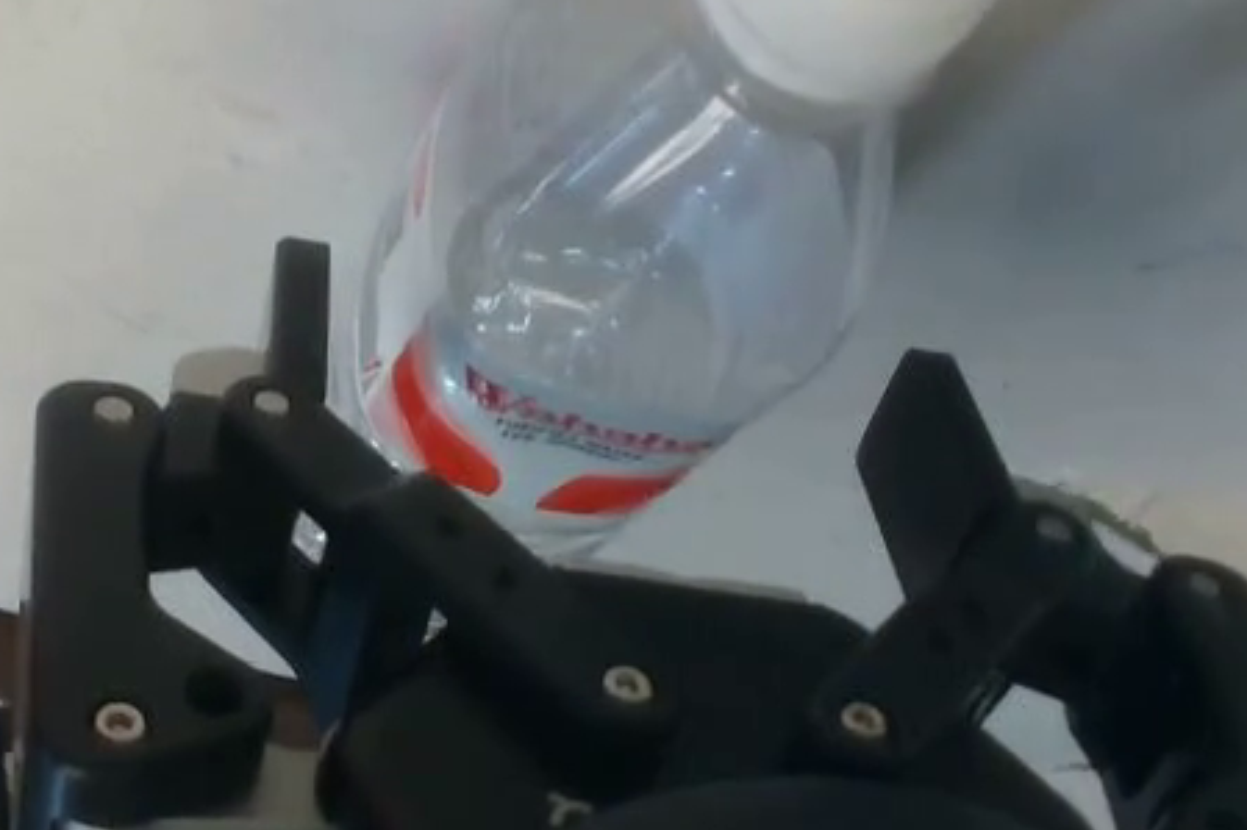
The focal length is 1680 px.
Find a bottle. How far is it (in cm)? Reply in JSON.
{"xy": [626, 256], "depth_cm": 22.2}
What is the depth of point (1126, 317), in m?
0.320
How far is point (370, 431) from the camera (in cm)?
27.9
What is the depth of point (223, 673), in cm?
14.2
